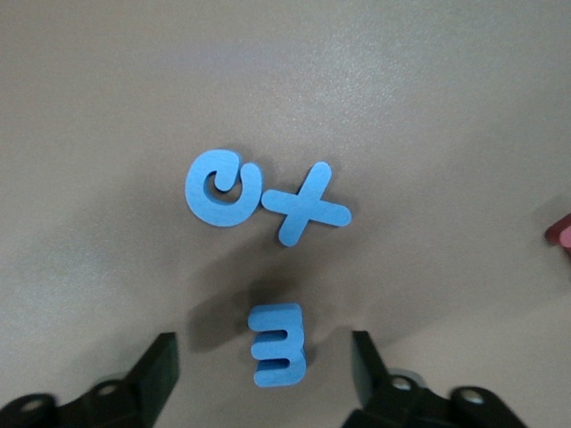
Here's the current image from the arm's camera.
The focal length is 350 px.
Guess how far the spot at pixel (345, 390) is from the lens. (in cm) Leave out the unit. 16.4
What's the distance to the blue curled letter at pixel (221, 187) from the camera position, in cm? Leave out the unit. 14.2
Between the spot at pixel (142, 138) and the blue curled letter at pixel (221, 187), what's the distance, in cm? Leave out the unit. 4.1
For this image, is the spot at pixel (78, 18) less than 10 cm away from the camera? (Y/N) N
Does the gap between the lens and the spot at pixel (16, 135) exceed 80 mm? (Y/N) Y
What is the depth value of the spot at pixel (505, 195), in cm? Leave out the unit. 15.0
